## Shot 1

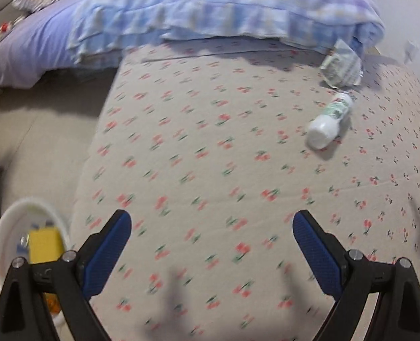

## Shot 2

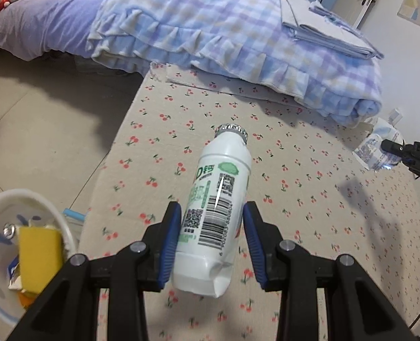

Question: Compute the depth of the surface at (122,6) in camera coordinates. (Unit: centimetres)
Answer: 30.8 cm

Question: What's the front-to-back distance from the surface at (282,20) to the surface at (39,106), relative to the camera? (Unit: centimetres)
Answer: 29.7 cm

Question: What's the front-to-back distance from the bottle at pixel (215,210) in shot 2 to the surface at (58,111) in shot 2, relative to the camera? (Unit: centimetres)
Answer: 51.0 cm

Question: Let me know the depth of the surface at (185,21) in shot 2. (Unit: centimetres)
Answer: 32.3 cm

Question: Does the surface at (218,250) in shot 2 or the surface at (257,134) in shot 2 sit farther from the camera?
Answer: the surface at (257,134) in shot 2

